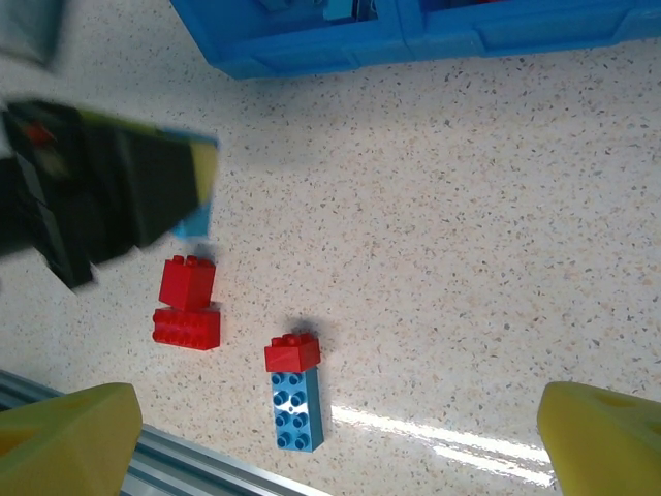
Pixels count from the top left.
- distance from the point at (100, 435) to the point at (310, 421) (cm): 24.7
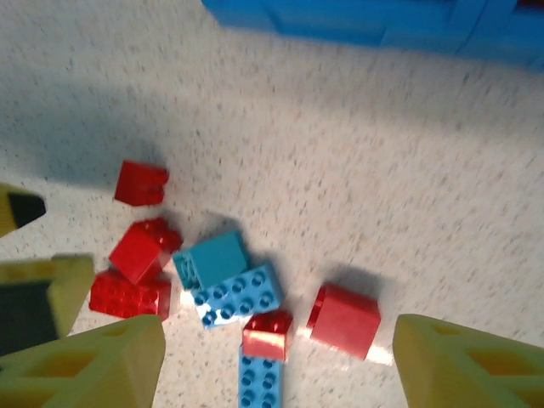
- distance from the point at (247, 273) to the point at (254, 198) (cm): 5.7
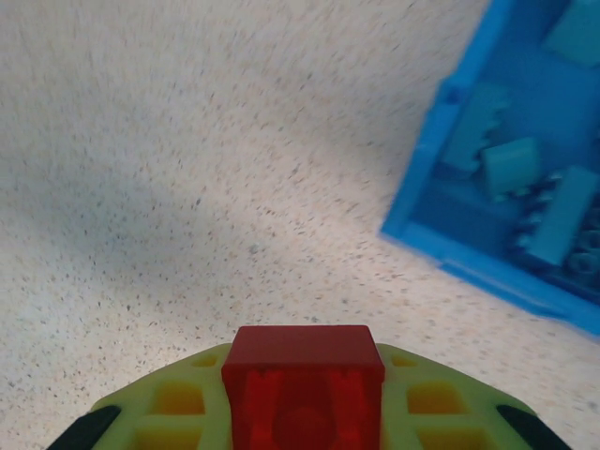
- distance from the point at (367, 57) to the point at (250, 214) (cm): 16.3
